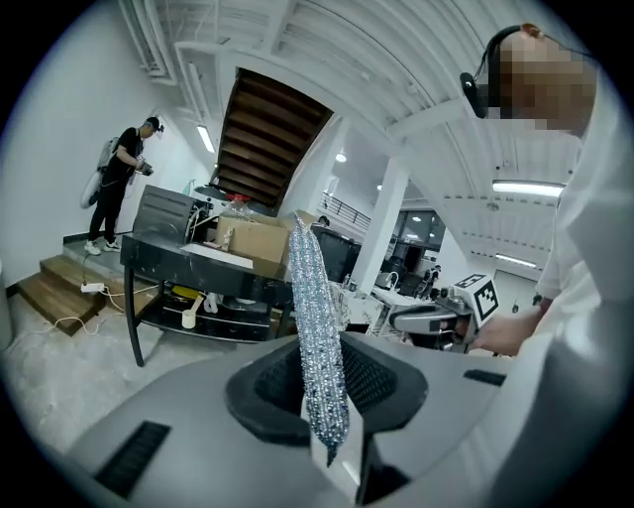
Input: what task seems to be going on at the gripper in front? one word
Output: Grasping
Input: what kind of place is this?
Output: An indoor workspace with white walls, a white ceiling and a staircase.
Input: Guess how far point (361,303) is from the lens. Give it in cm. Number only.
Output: 116
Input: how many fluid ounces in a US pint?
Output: 16 fluid ounces
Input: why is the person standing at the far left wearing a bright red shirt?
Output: It's not red, their shirt is black.
